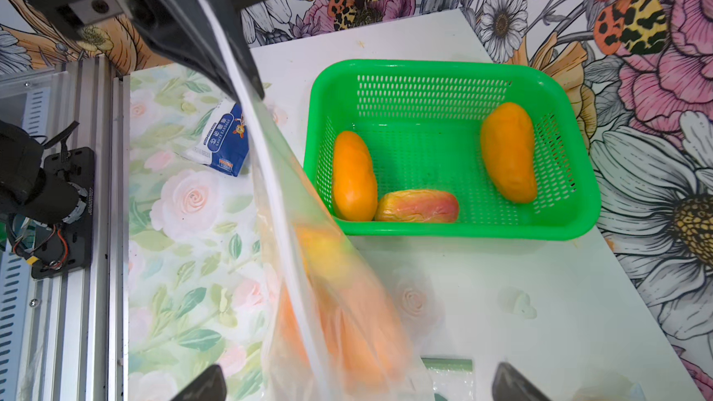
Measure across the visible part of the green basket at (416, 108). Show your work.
Real span ~ 37.2 cm
Edges: (306, 145), (586, 153)
Span in pixels = sqrt((586 - 306)**2 + (153 - 145)**2) = 280 px
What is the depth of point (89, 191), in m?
0.429
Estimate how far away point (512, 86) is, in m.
0.434
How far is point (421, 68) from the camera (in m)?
0.425
